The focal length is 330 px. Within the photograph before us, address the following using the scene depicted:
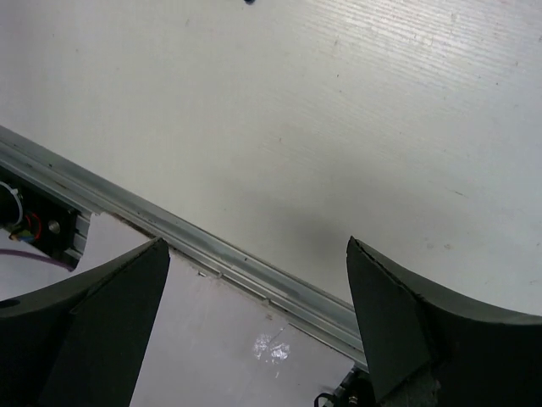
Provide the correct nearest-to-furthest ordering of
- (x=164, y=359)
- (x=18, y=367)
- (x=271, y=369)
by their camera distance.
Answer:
(x=18, y=367)
(x=271, y=369)
(x=164, y=359)

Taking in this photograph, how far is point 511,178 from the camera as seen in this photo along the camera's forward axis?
0.279m

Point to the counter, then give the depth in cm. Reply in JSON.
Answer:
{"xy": [381, 102], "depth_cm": 29.1}

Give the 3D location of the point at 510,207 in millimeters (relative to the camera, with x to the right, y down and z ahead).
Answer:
(208, -1, 286)

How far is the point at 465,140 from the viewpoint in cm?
28.0

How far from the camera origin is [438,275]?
0.324 metres

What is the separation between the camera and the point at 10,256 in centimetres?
51.7

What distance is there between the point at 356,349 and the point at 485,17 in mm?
343

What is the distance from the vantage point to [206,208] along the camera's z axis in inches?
14.93

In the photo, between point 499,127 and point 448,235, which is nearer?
point 499,127

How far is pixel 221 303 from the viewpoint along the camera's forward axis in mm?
410

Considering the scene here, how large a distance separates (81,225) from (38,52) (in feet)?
0.709

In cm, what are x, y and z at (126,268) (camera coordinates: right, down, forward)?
(-4.6, 1.9, 10.5)

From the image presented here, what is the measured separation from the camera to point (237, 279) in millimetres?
407

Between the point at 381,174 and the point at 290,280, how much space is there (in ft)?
0.513

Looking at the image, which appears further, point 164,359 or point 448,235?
point 164,359

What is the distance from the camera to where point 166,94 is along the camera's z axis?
35.0cm

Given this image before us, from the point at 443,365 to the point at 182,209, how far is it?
0.353 meters
